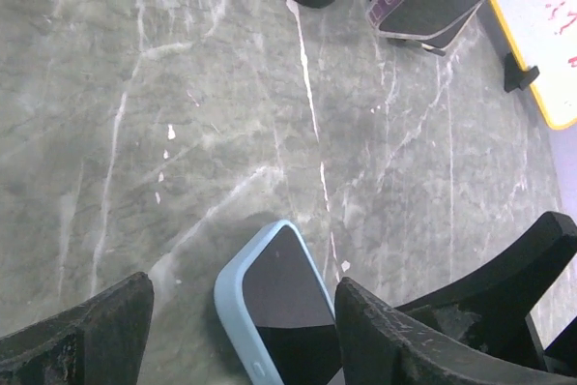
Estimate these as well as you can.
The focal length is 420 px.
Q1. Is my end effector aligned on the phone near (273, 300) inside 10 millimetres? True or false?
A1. False

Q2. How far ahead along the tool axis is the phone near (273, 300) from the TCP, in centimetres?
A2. Something like 1.1 centimetres.

